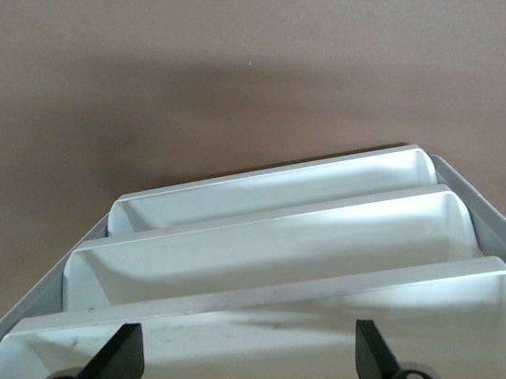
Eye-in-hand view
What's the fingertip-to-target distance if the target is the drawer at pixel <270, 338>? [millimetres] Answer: 13 mm
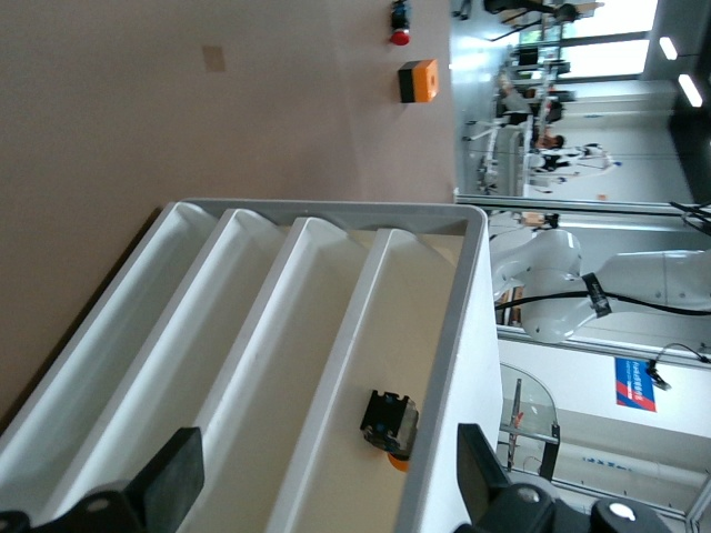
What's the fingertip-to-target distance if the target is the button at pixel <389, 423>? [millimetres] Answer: 153 mm
